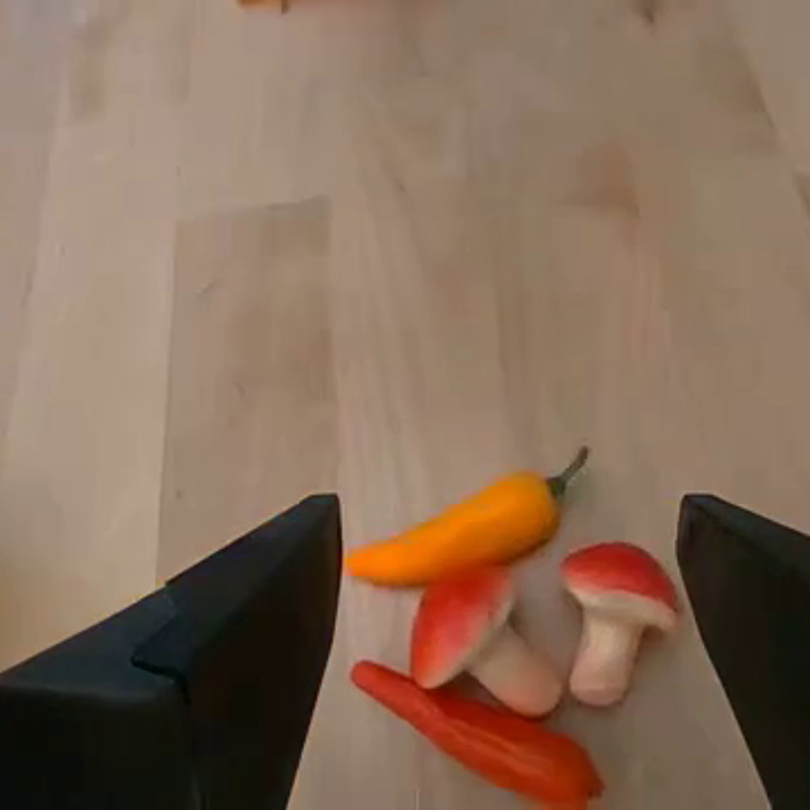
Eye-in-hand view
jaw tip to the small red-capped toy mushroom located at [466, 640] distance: 4.5cm
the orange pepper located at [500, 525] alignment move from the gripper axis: right: 0.1cm; down: 2.6cm
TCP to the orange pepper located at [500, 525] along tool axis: 5.2cm
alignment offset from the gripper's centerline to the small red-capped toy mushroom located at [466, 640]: left: 0.7cm; down: 3.7cm
